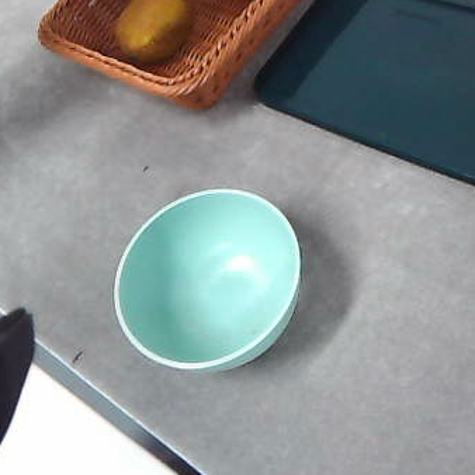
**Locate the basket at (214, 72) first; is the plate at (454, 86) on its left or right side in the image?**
right

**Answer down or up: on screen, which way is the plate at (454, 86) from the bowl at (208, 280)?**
up

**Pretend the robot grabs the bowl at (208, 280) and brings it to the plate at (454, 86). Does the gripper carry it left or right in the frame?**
right

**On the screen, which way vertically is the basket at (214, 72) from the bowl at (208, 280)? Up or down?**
up

